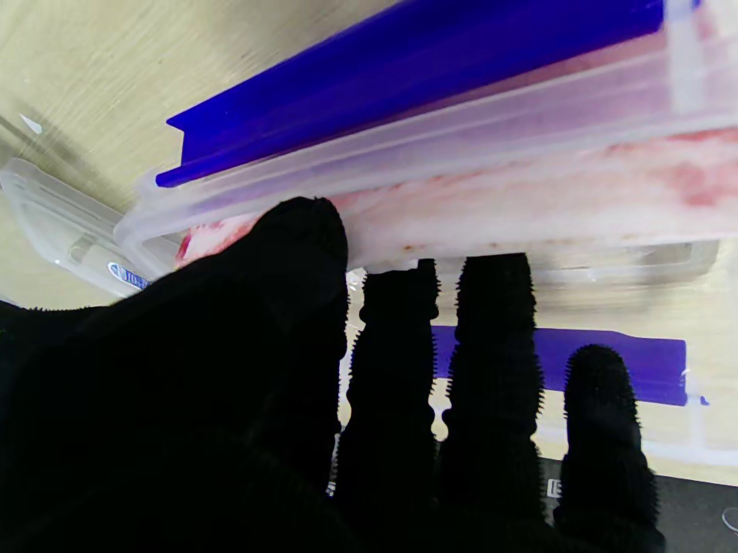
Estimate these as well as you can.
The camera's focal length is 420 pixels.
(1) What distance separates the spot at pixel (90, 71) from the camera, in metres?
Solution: It's about 0.175 metres away.
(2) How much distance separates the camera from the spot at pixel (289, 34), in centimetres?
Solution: The depth is 13.6 centimetres.
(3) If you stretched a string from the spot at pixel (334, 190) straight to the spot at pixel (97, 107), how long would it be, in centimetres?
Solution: My estimate is 15.8 centimetres.
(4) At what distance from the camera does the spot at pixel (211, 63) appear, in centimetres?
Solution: It's about 15.4 centimetres away.
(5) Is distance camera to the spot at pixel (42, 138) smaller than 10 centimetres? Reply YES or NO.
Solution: NO.
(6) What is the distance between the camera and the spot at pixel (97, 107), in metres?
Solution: Maybe 0.192 metres.
